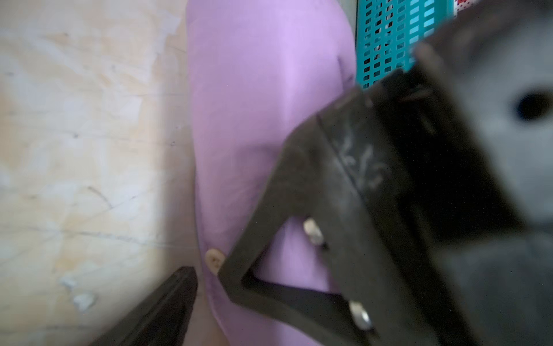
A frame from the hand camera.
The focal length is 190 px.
### Estimate the distance from the camera to the spot at 136,159.
87 mm from the camera.

### From the camera, how far is the spot at 96,277?
Its depth is about 76 mm.

### Which of the spot at 189,259 or the spot at 271,101 is the shorter distance from the camera?
That would be the spot at 271,101.

### the depth at the spot at 78,153?
Around 73 mm.

### Camera distance of the spot at 144,135?
The camera is 89 mm from the spot at 144,135.

